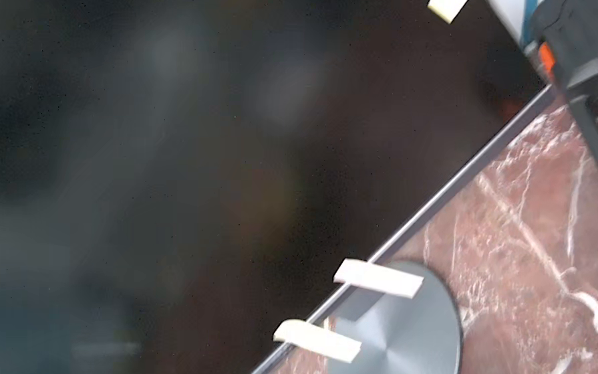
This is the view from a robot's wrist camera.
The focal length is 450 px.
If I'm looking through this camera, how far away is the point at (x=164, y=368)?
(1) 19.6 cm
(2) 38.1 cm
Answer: 2
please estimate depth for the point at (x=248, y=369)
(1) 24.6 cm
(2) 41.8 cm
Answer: 2
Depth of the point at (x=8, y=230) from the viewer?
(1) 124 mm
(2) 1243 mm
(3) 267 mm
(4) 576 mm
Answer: 3
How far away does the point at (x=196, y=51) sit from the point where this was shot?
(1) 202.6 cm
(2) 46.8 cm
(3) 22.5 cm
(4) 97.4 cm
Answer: 3
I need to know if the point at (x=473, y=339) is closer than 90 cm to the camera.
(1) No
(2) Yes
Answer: 2
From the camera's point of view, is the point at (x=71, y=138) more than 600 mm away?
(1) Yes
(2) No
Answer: 2
